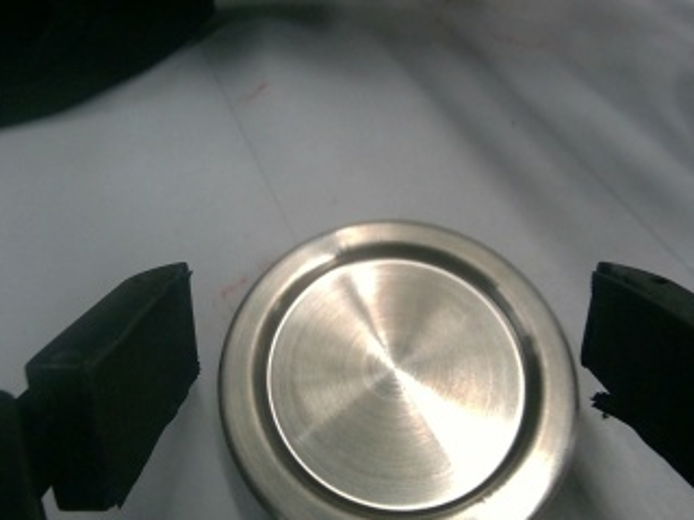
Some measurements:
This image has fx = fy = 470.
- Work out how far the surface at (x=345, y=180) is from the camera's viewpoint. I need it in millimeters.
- Roughly 145 millimeters
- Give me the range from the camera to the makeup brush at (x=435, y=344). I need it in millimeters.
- No makeup brush in view, so I can't say.
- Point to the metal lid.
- (x=397, y=375)
